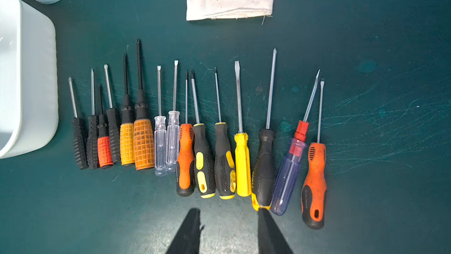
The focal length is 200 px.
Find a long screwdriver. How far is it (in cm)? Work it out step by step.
Pixel: (288, 173)
Endpoints: (275, 213), (319, 72)
Span in the image = √((319 − 275)² + (213 − 72)²) = 148 px
Real span ≈ 16.5 cm
Depth = focal length × real span / span in the image = 200 × 16.5 / 148 = 22.3 cm
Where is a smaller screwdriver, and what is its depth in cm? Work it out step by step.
Pixel: (77, 122)
Endpoints: (70, 77), (82, 169)
Span in the image = √((82 − 70)² + (169 − 77)²) = 93 px
Real span ≈ 14.6 cm
Depth = focal length × real span / span in the image = 200 × 14.6 / 93 = 31.4 cm
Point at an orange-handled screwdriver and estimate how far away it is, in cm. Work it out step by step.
Pixel: (184, 167)
Endpoints: (185, 74), (185, 196)
Span in the image = 196 − 74 = 122 px
Real span ≈ 15.4 cm
Depth = focal length × real span / span in the image = 200 × 15.4 / 122 = 25.2 cm
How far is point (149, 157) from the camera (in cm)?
27.4
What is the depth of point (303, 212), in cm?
22.8
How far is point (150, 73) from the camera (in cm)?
31.1
